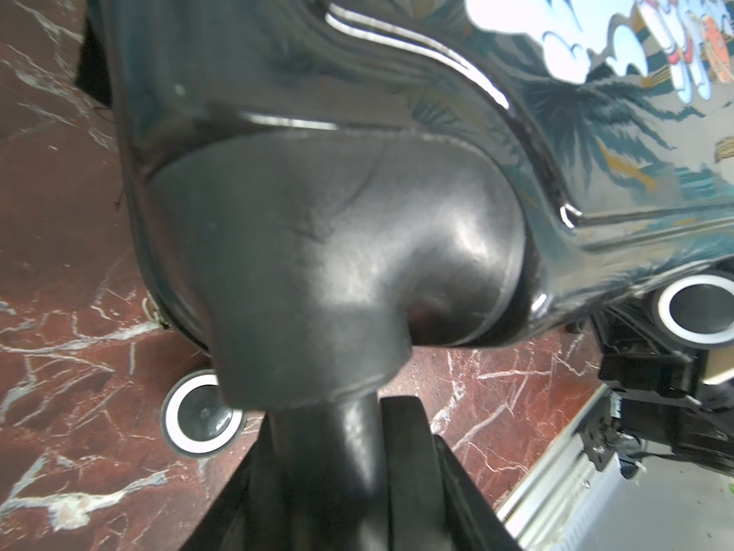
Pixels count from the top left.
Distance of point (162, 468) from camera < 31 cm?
Yes.
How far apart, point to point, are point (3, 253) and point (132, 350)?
9.9 cm.
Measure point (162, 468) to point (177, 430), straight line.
4.2 cm.
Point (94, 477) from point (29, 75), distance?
27.1 cm.
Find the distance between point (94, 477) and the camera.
20.1 cm.
